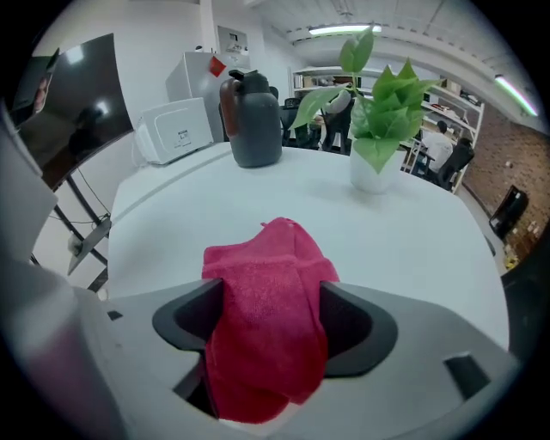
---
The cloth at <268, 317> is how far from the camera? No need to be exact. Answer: 0.09 metres.
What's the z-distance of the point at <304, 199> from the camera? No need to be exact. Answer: 0.20 metres.
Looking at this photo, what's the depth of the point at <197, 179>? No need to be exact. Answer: 0.30 metres.
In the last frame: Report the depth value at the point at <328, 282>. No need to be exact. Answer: 0.10 metres.
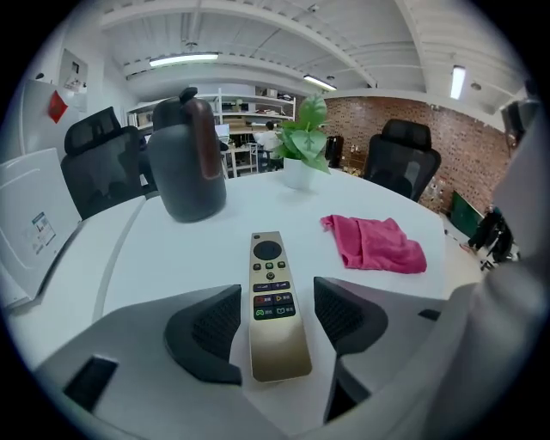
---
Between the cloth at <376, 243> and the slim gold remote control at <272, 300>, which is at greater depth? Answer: The cloth.
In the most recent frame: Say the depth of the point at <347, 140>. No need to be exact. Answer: 3.46 metres.
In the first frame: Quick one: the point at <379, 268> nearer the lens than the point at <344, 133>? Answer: Yes.
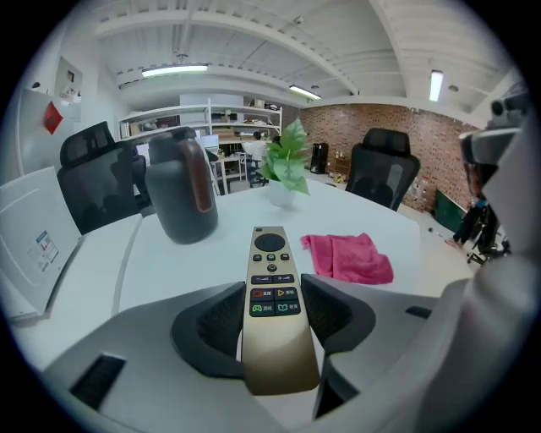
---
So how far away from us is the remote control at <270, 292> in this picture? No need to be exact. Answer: 0.09 metres.
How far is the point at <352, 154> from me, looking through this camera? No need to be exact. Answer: 0.88 metres.
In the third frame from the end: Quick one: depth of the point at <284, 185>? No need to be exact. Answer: 0.23 metres.
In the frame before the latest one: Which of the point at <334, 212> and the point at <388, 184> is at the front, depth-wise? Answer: The point at <334, 212>.
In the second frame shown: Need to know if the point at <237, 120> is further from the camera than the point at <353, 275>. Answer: Yes.
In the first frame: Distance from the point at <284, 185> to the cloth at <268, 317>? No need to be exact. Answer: 0.20 metres.
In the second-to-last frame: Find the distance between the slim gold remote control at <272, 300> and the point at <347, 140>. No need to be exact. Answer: 4.77 metres.
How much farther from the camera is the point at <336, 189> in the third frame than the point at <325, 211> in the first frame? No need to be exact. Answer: 0.39 metres.
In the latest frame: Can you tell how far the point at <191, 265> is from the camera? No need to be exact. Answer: 0.20 metres.
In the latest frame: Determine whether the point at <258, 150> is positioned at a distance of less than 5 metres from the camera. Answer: Yes.
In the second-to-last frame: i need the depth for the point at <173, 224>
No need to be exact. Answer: 0.22 metres.
